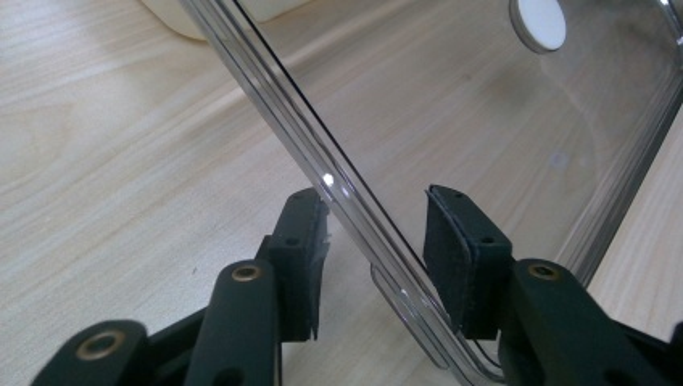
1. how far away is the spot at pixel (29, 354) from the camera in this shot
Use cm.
10.9 cm.
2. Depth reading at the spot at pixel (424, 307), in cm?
12.3 cm.
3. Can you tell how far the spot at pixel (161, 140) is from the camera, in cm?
15.0 cm.
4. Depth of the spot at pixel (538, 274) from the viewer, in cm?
6.9 cm.
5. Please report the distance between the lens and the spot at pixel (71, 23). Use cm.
16.9 cm.
